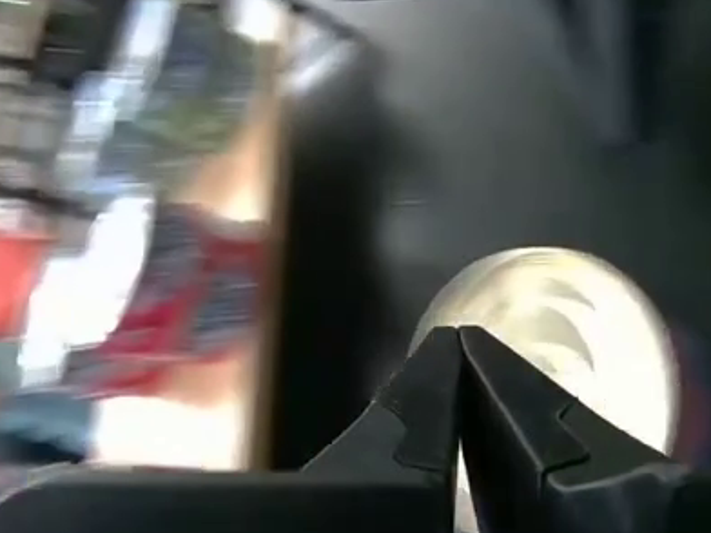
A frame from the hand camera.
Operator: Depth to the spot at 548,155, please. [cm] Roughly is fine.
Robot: 24 centimetres
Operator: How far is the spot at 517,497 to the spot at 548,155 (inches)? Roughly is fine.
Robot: 8 inches
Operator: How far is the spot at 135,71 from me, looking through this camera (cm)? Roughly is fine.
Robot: 36 centimetres
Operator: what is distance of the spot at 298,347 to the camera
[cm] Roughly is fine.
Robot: 35 centimetres
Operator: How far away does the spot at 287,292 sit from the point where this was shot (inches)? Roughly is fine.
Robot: 15 inches
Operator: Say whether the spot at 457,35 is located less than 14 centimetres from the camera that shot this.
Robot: no
